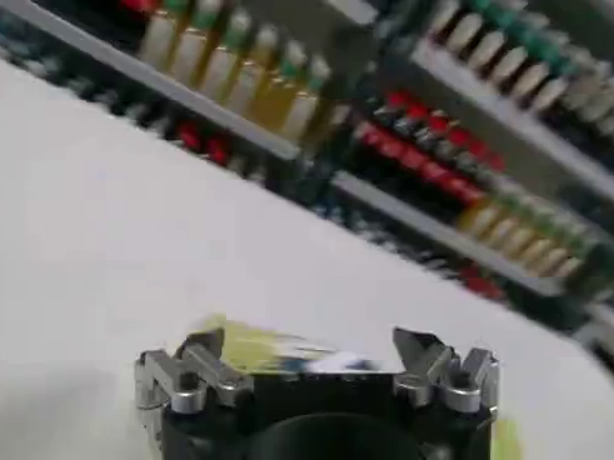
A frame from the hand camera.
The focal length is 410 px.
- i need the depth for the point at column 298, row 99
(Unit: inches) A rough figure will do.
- Its depth is about 40 inches.
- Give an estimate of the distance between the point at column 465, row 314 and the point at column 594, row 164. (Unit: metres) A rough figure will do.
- I get 0.90 metres.
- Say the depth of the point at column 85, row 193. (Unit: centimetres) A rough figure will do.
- Close to 34 centimetres.
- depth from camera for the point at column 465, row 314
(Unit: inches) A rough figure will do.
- Roughly 23 inches.
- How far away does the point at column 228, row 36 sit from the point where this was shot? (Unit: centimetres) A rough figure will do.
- 95 centimetres, roughly.
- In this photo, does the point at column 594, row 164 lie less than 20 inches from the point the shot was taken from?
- No
